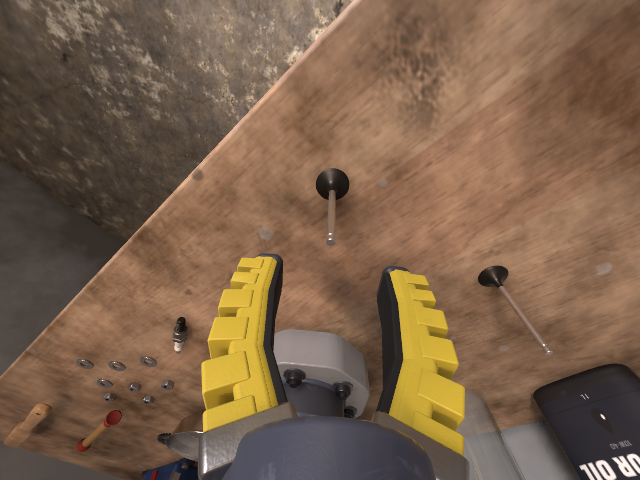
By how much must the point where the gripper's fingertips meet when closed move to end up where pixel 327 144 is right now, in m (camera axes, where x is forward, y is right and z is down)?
(0.080, 0.001, -0.099)

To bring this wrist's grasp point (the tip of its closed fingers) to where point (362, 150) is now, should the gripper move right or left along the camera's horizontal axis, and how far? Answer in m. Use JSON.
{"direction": "right", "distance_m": 0.028}

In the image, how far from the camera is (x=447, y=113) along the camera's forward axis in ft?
0.603

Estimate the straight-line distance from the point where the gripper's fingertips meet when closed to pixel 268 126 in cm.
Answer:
14.0

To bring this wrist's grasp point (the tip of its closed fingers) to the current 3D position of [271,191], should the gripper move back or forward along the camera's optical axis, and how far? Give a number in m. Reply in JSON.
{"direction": "forward", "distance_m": 0.105}

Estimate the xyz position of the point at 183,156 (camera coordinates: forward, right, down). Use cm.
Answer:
(111.0, -57.8, -35.4)

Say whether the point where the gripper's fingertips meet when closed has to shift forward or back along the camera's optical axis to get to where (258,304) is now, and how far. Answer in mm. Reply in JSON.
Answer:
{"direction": "back", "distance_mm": 23}

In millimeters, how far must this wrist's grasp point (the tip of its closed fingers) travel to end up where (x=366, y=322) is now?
213

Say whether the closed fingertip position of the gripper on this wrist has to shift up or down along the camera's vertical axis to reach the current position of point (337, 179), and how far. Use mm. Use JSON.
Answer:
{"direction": "up", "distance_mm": 74}

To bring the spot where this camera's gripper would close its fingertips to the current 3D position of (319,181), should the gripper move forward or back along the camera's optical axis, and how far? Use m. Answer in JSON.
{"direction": "forward", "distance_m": 0.094}

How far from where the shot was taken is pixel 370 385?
39.4cm

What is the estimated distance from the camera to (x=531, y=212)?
0.223 m

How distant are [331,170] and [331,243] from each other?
0.084 metres

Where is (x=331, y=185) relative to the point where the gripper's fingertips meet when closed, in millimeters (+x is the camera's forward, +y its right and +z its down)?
(88, 4, -69)

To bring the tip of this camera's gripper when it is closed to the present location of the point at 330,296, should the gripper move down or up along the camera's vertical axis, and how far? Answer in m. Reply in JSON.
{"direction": "down", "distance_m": 0.037}

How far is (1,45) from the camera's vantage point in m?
0.920

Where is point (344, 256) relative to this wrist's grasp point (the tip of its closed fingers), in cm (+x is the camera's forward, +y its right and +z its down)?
(14.0, 1.9, -0.9)

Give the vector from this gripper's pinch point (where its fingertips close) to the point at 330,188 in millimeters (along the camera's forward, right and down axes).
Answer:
(85, 3, -66)
